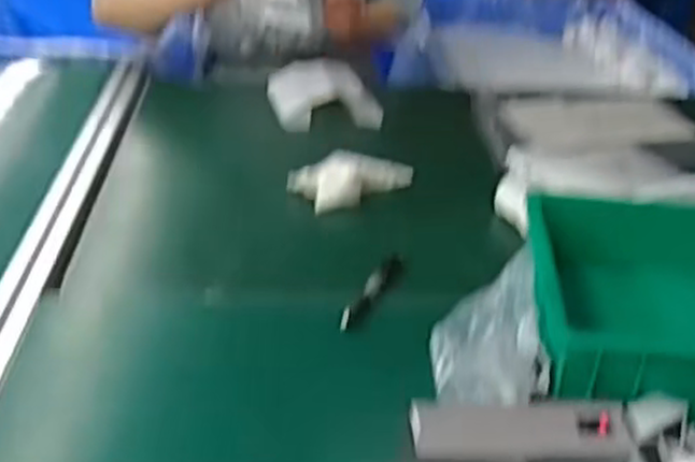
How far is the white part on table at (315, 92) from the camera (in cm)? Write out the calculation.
Edge pixels: (267, 98), (373, 94)
Actual size ≈ 15.1 cm
Size in pixels = √((373 − 267)² + (98 − 94)²) = 106 px
Focal length ≈ 840 px
Depth = focal length × actual size / size in pixels = 840 × 15.1 / 106 = 119.7 cm
